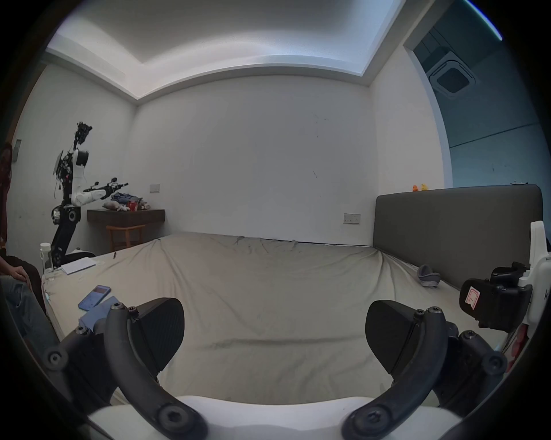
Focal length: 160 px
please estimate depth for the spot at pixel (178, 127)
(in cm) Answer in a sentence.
The distance from the camera to the spot at pixel (178, 127) is 152.0 cm.

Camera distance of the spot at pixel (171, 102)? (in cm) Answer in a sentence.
From the viewpoint of this photo, the spot at pixel (171, 102) is 149.9 cm away.

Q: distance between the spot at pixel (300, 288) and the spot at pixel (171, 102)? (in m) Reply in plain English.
Straight-line distance, the spot at pixel (300, 288) to the spot at pixel (171, 102): 2.541 m.

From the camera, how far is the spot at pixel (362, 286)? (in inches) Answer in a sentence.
Looking through the camera, the spot at pixel (362, 286) is about 24.7 in away.

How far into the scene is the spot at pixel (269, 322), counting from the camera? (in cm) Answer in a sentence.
The camera is separated from the spot at pixel (269, 322) by 41.1 cm.

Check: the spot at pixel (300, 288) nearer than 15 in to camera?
No.

